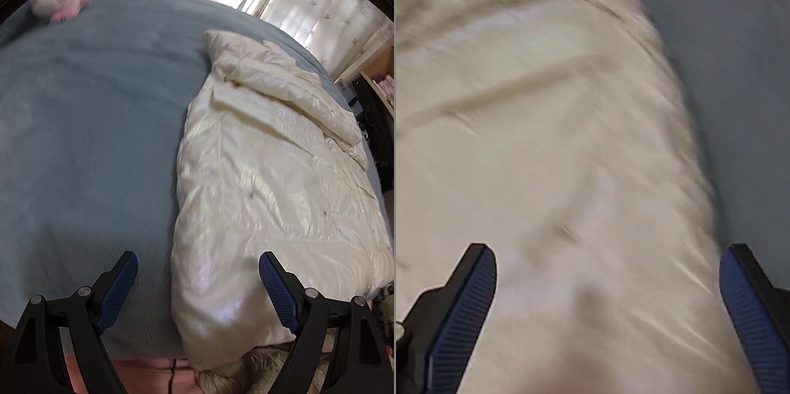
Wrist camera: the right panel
The jacket at column 485, row 150 sits 24.4 centimeters from the camera.
From the look of it, point column 624, row 211 is 19.5 centimeters from the camera.
Point column 758, row 140 is at a depth of 21.0 centimeters.
From point column 624, row 211 to point column 560, row 223 it is 3.3 centimeters.
Measured from the camera, the farther of point column 632, row 99 and point column 765, row 306 is point column 632, row 99.
Point column 560, row 223 has a depth from the camera of 20.5 centimeters.
From where the picture was taken, point column 631, row 86 is about 22.8 centimeters away.
